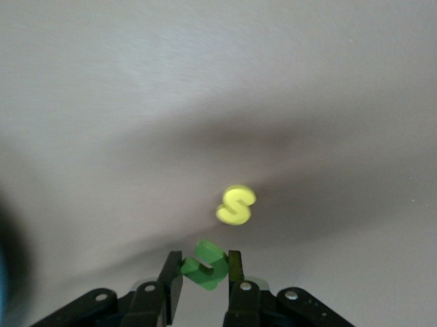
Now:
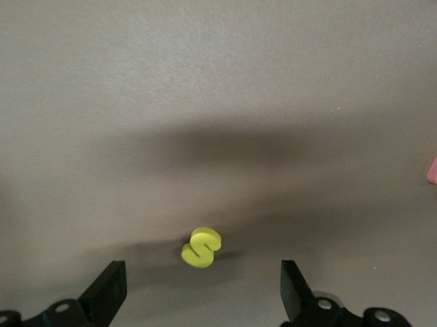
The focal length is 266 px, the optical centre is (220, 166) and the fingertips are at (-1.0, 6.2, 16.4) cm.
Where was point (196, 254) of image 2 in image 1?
[232, 212]
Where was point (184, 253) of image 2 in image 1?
[219, 213]
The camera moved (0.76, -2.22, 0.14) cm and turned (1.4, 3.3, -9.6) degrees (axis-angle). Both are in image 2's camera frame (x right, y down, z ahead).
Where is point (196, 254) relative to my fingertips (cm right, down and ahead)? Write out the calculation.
Same point in image 1: (232, 212)
Lens distortion: small
Corrected for the turn = (232, 212) rotated by (-1.4, -3.3, 9.6) degrees = (208, 219)
Parallax in y = 219 − 254 = -35 px
Pixels from centre = 219 − 166 = 53 px
Depth = (focal length × move down − pixels from centre × move ahead) ÷ parallax = (266 × (-2.22) − 53 × 0.14) ÷ (-35) = (-590.52 − 7.42) ÷ (-35) = -597.94 ÷ (-35) = 17.1 cm
Right of the camera = (x − centre x) × depth ÷ focal length = (196 − 220) × 17.1 ÷ 266 = -1.5 cm
Down from the camera = (y − centre y) × depth ÷ focal length = (254 − 166) × 17.1 ÷ 266 = 5.7 cm
Offset = (right, down, depth) − fingertips = (-1.5, 5.7, 17.1) − (-1.0, 6.2, 16.4) = (-0.5, -0.5, 0.7) cm
Is that point where the fingertips would close? maybe
